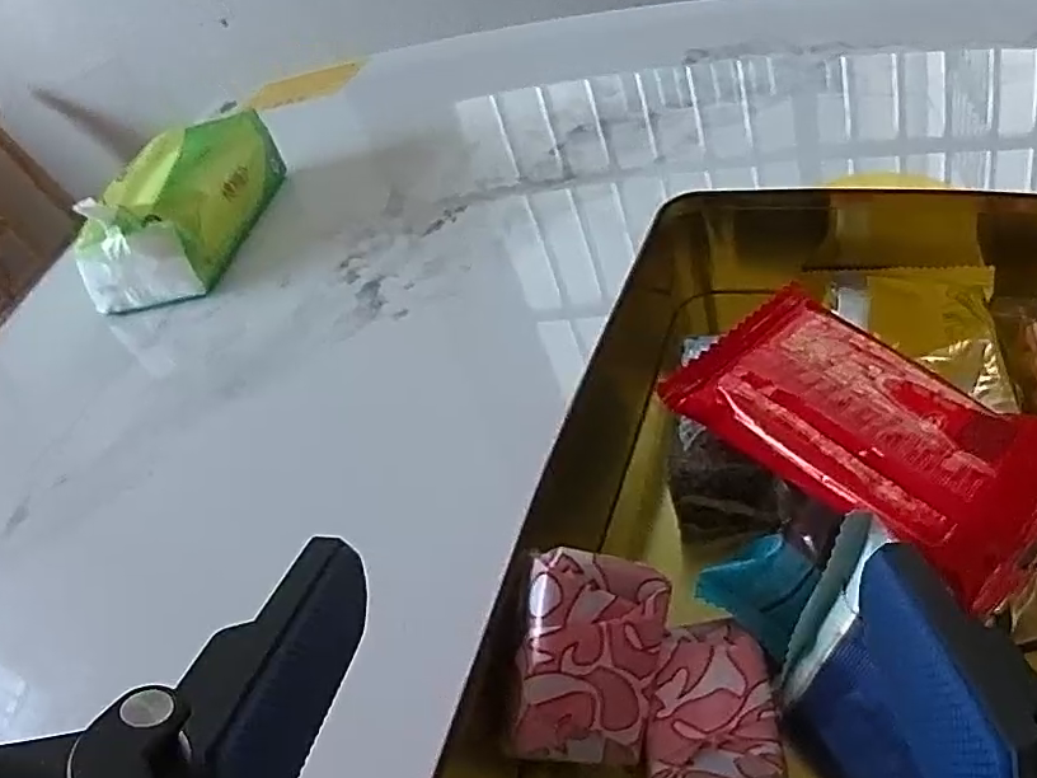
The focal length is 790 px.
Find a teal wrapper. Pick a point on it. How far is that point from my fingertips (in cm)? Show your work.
Where the fingertips would meet: at (605, 543), depth ≈ 13.1 cm
Teal wrapper: at (752, 591), depth ≈ 18.2 cm
Forward = object depth − fingertip depth = 18.2 − 13.1 = 5.1 cm
Right of the fingertips ≈ 3.6 cm
Down from the fingertips ≈ 2.7 cm
Straight-line distance = √(forward² + right² + down²) = √(5.1² + 3.6² + 2.7²) = 6.8 cm
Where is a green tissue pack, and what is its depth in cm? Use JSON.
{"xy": [187, 216], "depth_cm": 40.5}
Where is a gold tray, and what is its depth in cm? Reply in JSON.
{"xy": [594, 394], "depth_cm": 22.4}
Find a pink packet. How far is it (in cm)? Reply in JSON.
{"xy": [651, 693], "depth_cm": 17.0}
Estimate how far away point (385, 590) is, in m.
0.246
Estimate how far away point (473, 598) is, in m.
0.238
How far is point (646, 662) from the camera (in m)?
0.170
